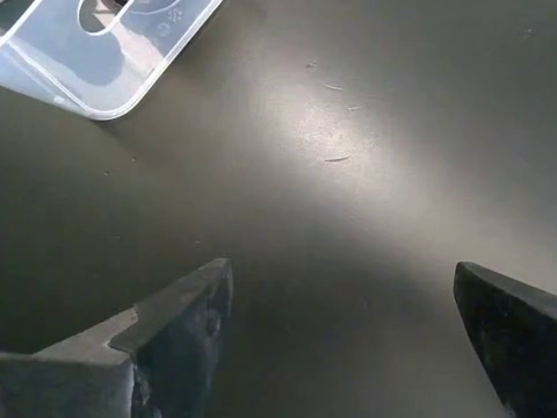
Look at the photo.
**How far is the spot at column 316, row 127 from me, looking through this camera in millimetres?**
198

**What's the distance to the spot at column 42, row 175 from the camera position in millimetres?**
216

**Roughly how much farther back than the spot at column 542, row 88 is the spot at column 44, row 167 in millimetres?**
33

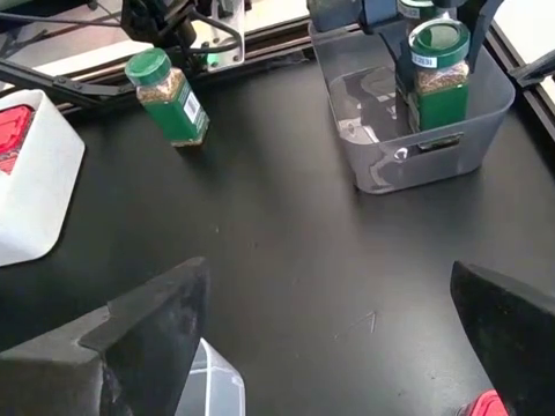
**How far is the spot at column 155, row 267 from me, looking through this camera in millimetres?**
378

**What's the distance to the spot at column 364, row 325 from the camera position in millimetres?**
294

**Roughly how much farther back than the spot at column 527, row 57 is the spot at column 215, row 98 in millimetres?**
128

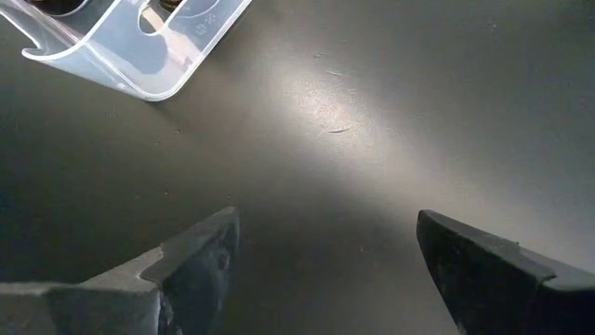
**How far is the spot at column 258, row 250 from me, looking through this camera in millimetres?**
195

**What's the distance to the spot at column 46, row 208 from the camera position in millimetres?**
209

